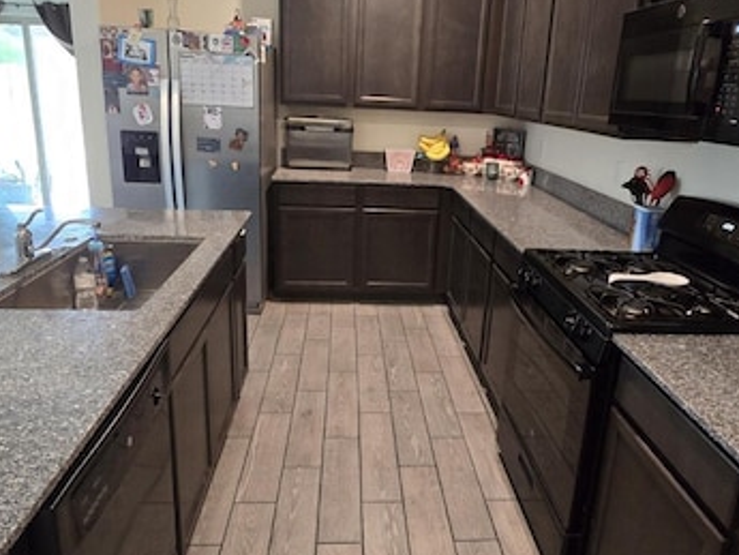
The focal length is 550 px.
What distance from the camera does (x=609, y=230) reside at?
2621 millimetres

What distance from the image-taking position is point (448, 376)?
295cm

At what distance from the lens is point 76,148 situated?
6.19m

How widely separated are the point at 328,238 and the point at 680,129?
2467 millimetres

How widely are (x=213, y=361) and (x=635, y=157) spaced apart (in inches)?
83.3

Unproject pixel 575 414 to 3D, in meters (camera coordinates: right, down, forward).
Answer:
(0.59, 0.38, 1.53)

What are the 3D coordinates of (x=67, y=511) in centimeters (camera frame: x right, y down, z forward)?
(-46, 35, 87)

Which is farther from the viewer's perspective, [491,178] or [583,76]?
[491,178]

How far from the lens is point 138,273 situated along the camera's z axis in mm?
2169

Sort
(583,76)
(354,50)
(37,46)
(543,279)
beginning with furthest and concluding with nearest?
(37,46) > (354,50) > (583,76) > (543,279)

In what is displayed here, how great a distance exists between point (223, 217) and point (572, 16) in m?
1.84

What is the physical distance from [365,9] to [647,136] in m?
2.42

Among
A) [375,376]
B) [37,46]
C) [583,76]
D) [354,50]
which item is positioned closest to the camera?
[583,76]

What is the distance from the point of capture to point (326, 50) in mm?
3674

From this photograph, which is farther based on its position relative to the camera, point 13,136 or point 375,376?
point 13,136

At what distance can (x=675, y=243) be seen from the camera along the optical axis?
200 cm

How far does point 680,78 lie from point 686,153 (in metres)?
0.69

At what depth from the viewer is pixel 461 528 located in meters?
1.94

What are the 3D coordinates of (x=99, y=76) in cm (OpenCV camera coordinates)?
(-166, -125, 343)

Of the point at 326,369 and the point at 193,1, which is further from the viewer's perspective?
the point at 193,1

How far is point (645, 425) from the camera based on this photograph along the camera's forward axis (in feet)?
4.19

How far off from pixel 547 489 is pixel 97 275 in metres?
1.71

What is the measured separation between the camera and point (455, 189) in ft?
11.5
